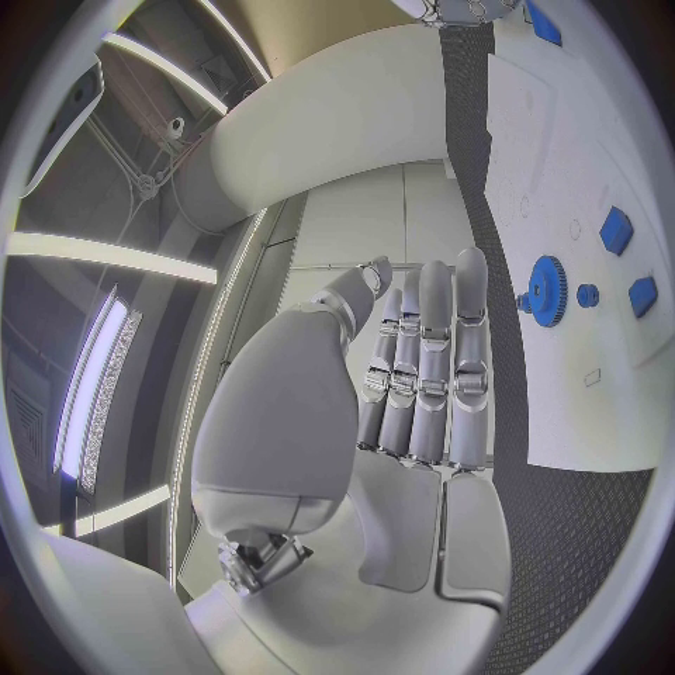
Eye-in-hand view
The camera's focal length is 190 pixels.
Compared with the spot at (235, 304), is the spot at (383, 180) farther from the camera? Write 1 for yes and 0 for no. 0
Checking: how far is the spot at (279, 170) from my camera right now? roughly 1.2 m
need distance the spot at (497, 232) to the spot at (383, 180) roughly 1.5 m
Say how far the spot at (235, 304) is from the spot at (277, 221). roughly 1.1 m
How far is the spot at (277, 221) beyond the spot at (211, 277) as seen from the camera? roughly 1.0 m
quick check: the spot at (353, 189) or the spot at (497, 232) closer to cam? the spot at (497, 232)
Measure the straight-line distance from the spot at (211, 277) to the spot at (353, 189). roughly 1.3 m
